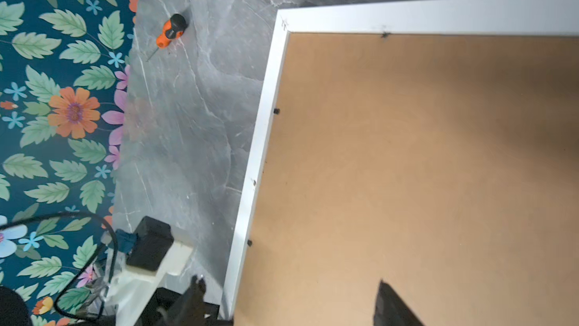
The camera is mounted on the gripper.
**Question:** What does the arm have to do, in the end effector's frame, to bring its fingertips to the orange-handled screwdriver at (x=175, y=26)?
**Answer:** 162 mm to the left, 60 mm up and 371 mm forward.

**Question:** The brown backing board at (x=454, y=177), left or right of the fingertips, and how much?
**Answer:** 111 mm to the right.

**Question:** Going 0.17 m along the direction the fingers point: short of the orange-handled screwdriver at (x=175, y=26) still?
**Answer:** Yes.

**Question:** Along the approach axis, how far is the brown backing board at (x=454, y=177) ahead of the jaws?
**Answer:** 83 mm.

